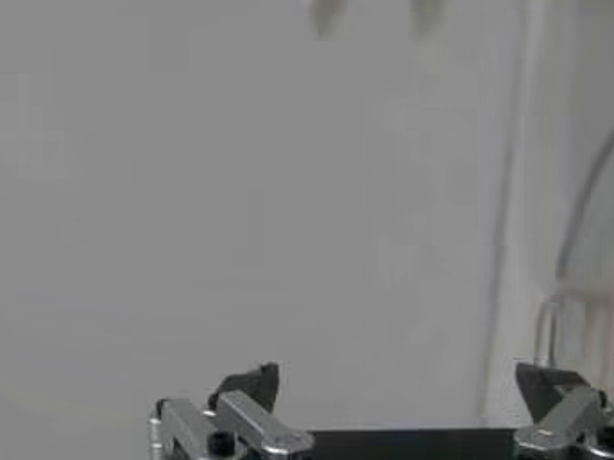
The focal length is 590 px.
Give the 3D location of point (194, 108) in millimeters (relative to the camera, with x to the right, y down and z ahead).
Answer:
(-112, -123, 613)

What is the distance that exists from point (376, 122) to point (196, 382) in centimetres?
33.7

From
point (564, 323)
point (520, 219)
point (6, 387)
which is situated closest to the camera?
point (564, 323)

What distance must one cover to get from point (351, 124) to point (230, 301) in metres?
0.23

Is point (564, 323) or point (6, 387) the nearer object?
point (564, 323)

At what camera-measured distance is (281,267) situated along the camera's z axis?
62.4cm

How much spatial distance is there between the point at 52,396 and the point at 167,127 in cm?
31.5

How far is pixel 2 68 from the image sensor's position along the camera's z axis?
628 millimetres

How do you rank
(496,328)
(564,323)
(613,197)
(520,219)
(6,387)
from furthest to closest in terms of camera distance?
1. (6,387)
2. (496,328)
3. (520,219)
4. (613,197)
5. (564,323)

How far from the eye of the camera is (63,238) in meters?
0.64

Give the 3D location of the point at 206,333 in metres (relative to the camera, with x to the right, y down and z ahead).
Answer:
(-0.105, 0.111, 0.640)

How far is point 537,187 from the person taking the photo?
0.50m

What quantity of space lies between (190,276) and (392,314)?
0.22m

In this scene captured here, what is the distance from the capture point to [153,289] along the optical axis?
0.64m

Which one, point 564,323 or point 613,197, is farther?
point 613,197

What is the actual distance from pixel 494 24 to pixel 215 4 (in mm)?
281

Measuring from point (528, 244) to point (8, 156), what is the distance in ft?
1.73

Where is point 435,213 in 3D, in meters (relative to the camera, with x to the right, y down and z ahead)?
(0.135, -0.017, 0.603)

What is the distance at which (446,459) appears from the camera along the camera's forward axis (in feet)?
0.52

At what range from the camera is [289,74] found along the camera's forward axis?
60.1 cm

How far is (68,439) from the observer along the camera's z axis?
666 mm

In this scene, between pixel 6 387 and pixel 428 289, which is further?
pixel 6 387

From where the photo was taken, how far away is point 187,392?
0.65 metres
